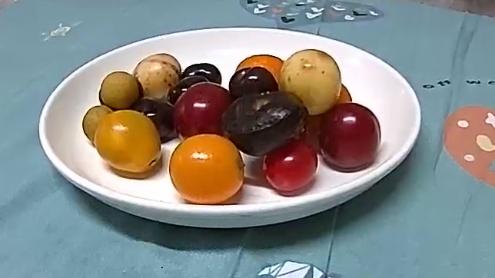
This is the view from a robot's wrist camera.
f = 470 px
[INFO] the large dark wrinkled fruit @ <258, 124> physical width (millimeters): 41
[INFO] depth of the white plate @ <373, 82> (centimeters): 35
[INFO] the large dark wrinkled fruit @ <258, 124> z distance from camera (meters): 0.25
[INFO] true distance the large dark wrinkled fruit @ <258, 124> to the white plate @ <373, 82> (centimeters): 14
